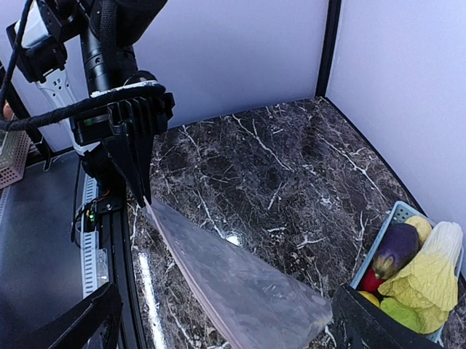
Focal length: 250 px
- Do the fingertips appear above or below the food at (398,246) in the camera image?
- In the camera image, the fingertips are below the food at (398,246).
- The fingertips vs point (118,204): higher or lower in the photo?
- In the photo, the fingertips appear lower than point (118,204).
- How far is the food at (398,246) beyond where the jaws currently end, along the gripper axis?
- The food at (398,246) is 185 millimeters ahead.
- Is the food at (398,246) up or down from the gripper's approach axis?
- It's down.
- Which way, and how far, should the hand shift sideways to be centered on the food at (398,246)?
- 281 millimeters to the right or so.
